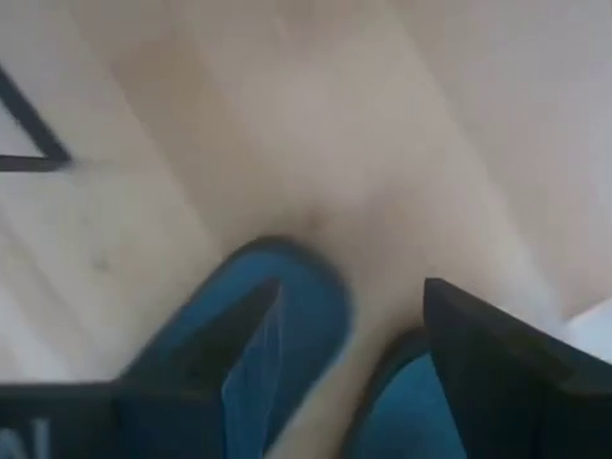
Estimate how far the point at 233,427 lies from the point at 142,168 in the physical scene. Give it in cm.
19.5

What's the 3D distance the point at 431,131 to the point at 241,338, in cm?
17.6

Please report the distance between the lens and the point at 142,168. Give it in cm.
23.0

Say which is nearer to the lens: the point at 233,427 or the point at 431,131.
point at 233,427

